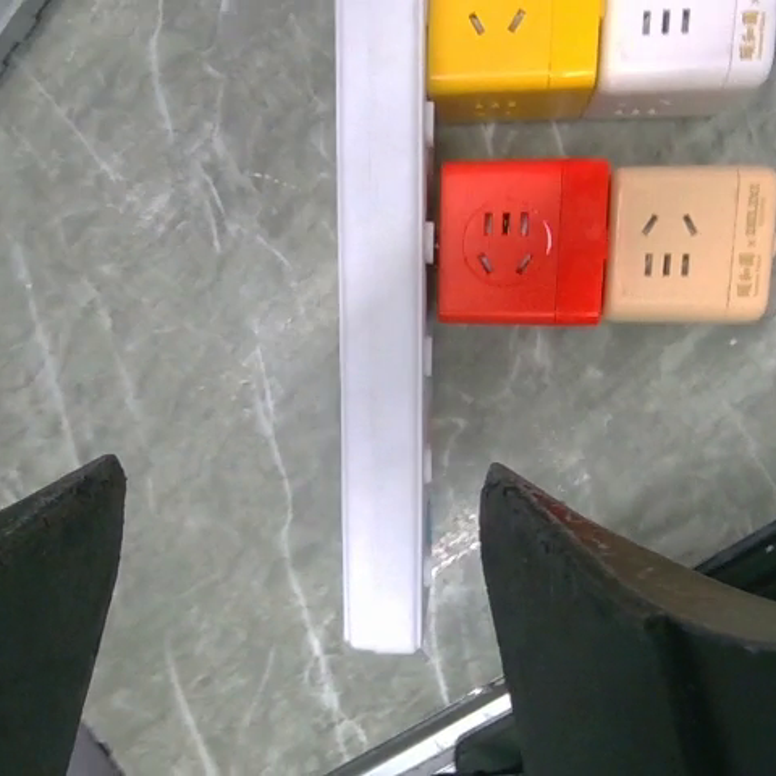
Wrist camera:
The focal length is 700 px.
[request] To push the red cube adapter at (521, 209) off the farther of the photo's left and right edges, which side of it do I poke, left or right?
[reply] right
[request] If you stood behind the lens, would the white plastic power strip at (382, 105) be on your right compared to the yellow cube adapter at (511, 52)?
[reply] no
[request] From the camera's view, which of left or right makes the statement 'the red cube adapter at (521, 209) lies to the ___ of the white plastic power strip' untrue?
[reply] left
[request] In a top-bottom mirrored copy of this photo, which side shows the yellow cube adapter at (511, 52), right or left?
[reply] right
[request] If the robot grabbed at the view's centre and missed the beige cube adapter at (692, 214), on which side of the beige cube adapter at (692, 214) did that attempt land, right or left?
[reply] left
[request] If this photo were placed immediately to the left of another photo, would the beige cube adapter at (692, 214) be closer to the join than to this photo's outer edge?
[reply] yes
